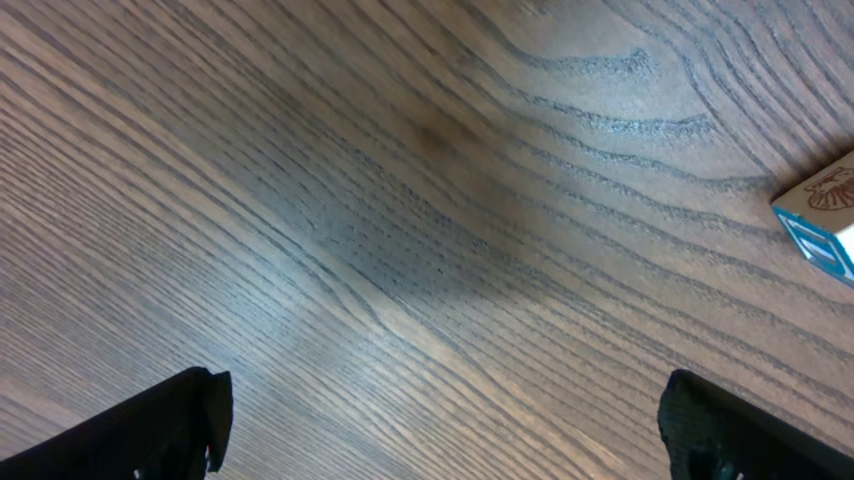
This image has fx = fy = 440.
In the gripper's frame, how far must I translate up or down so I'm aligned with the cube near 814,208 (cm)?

2.4cm up.

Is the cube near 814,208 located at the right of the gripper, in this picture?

Yes.

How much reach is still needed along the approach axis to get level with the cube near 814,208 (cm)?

Approximately 5.0cm.

